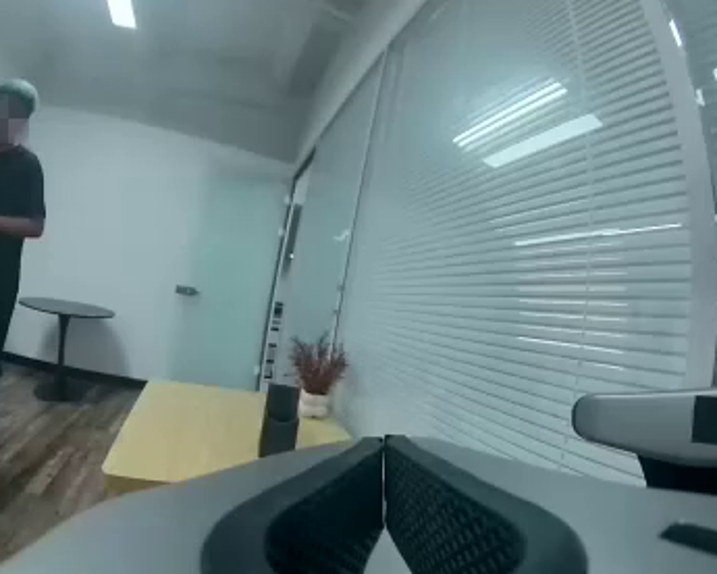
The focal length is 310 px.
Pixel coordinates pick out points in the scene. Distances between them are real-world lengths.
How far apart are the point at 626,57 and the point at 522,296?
0.46m

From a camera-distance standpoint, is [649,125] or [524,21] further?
[524,21]

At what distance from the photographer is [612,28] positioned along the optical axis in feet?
1.16

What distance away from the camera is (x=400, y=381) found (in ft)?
2.68

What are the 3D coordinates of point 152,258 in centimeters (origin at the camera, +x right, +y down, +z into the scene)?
(-194.1, -25.2, 270.5)

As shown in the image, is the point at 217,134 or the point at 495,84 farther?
the point at 217,134

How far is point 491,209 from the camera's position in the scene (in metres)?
0.61

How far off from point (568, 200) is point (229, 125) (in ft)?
11.20

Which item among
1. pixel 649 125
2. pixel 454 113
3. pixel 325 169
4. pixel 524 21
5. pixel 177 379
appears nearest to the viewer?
pixel 649 125

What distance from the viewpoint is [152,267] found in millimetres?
2705

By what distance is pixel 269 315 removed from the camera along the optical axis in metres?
3.10

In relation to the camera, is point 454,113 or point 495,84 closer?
point 495,84

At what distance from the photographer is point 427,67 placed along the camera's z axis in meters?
0.96

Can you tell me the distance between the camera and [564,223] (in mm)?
450

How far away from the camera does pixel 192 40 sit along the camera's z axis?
2.58 meters

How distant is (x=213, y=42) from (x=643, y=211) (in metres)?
3.86

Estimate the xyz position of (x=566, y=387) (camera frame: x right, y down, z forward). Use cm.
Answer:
(31.3, 15.7, 40.6)

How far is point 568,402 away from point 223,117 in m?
3.65

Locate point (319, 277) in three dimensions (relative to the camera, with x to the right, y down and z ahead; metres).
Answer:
(-0.195, -0.045, 1.538)

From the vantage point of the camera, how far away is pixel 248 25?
2.40 metres

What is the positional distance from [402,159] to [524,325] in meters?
0.73

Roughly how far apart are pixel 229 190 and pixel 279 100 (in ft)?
3.94

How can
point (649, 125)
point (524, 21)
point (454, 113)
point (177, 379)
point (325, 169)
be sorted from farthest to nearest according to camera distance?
point (177, 379) → point (325, 169) → point (454, 113) → point (524, 21) → point (649, 125)
